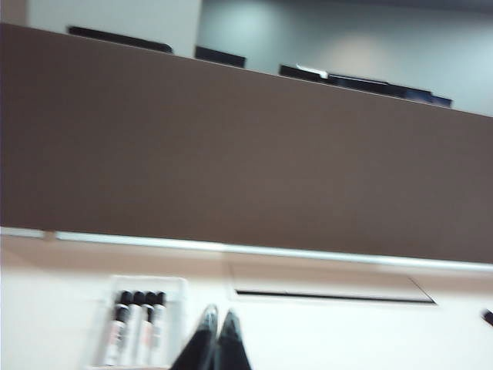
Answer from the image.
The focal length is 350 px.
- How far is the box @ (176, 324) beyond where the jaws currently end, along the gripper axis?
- 24.0 centimeters
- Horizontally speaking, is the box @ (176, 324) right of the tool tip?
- no
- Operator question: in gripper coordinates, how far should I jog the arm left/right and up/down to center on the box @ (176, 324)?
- 9.1 centimeters left and 29.2 centimeters down
